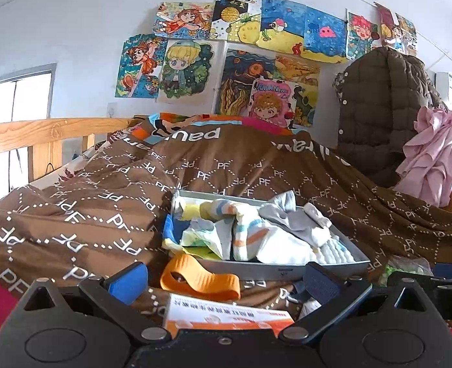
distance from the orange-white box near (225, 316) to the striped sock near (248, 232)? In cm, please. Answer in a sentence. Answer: The direct distance between the orange-white box near (225, 316) and the striped sock near (248, 232) works out to 20.6 centimetres.
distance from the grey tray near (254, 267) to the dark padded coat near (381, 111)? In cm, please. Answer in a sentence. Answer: The direct distance between the grey tray near (254, 267) and the dark padded coat near (381, 111) works out to 86.0 centimetres.
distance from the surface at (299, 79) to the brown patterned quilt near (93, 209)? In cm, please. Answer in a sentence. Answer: The direct distance between the surface at (299, 79) and the brown patterned quilt near (93, 209) works out to 121.2 centimetres.
